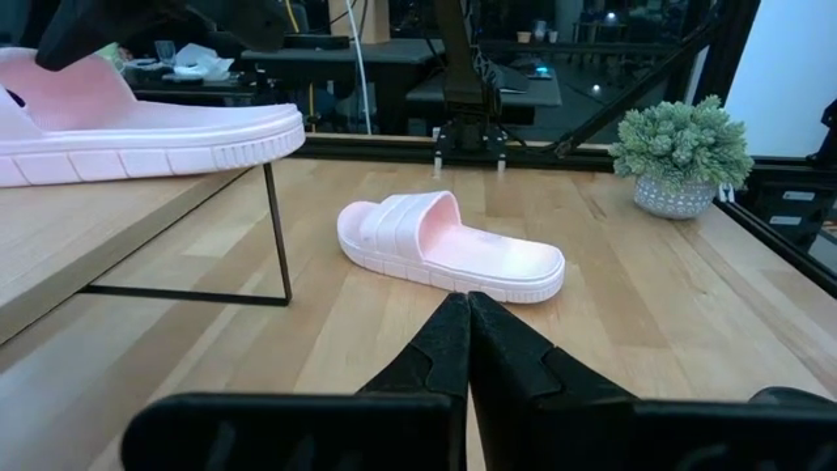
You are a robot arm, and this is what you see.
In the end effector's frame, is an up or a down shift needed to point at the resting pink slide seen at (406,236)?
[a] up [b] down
b
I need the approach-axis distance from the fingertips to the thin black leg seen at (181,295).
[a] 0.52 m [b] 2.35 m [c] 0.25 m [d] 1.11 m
c
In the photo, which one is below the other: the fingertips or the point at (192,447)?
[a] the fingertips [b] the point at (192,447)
b
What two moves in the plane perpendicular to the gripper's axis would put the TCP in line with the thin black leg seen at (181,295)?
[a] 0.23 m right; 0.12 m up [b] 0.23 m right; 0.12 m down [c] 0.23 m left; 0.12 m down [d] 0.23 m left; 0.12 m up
c
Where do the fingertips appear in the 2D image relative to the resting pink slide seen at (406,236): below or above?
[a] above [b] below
b
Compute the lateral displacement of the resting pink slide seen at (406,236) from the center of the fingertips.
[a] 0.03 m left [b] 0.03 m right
a
